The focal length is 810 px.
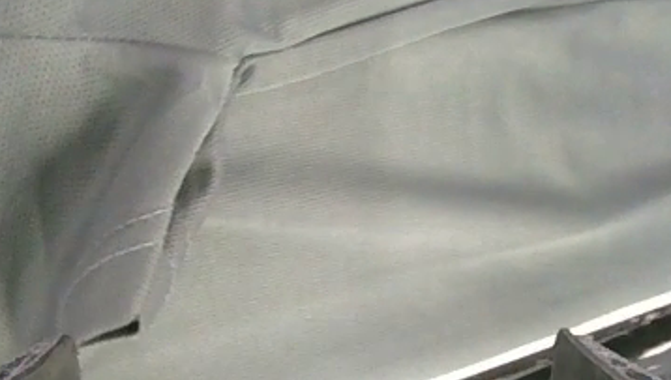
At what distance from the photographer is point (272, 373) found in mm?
260

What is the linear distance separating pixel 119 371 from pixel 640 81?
217 mm

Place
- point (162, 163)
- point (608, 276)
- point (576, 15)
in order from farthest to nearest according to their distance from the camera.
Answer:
point (608, 276), point (576, 15), point (162, 163)

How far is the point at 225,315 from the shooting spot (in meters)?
0.25

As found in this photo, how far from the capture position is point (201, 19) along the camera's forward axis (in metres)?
0.23

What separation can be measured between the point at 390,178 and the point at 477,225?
0.143 ft

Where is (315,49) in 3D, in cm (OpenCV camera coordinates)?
(-0.6, -4.1, 24.4)

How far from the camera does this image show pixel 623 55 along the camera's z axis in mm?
305

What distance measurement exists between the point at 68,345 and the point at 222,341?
4.35 inches

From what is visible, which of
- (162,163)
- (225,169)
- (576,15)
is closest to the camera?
(162,163)

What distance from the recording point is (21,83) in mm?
205

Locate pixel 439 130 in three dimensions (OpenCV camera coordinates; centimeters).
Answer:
(3.4, -1.9, 27.2)

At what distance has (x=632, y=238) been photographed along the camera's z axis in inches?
13.11

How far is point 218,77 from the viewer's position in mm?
226

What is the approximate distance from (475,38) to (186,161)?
111 millimetres

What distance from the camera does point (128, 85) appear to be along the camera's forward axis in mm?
219

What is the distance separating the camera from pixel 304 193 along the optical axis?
252 millimetres

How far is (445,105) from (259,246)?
0.08 metres

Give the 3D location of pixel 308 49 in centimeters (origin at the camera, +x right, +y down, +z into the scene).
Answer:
(-0.8, -4.1, 24.2)

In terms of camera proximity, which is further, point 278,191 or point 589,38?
point 589,38

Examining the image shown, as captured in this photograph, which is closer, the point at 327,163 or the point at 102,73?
the point at 102,73

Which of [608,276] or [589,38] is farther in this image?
[608,276]

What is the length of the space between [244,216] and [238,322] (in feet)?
0.11
